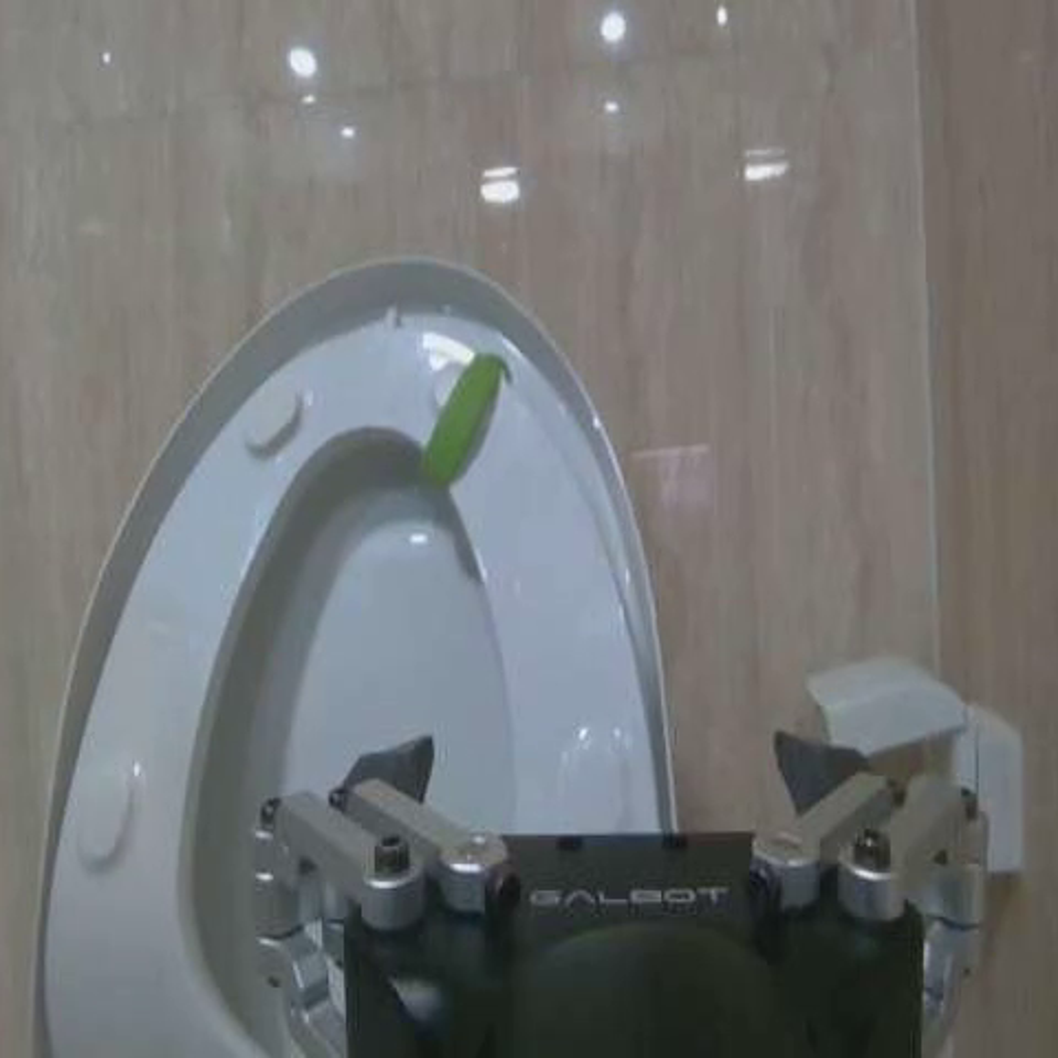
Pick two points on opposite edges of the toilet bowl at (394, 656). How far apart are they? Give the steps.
Actual span ≈ 36.6 cm
Endpoints: (76, 661), (658, 653)
Span in pixels = √((658 - 76)² + (661 - 653)²) = 582 px
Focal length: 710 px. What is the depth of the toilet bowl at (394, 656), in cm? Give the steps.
Depth = focal length × actual span / span in pixels = 710 × 36.6 / 582 = 44.6 cm
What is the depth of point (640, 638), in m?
0.408
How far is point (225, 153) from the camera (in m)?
0.764
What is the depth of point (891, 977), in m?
0.118
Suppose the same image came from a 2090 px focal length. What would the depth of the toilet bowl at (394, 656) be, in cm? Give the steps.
Depth = focal length × actual span / span in pixels = 2090 × 36.6 / 582 = 131.4 cm
